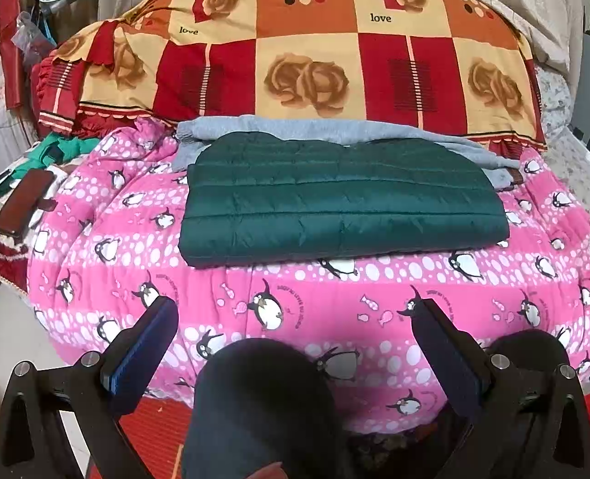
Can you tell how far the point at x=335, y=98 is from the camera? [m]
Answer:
~0.611 metres
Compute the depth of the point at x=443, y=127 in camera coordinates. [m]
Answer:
~0.601 metres
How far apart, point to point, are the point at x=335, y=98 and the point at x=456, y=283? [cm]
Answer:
~50.0 centimetres
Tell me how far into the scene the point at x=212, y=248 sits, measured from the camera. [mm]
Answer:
~319 millimetres
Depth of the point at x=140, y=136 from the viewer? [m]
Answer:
~0.562 metres
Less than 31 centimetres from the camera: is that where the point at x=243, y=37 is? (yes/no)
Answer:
No
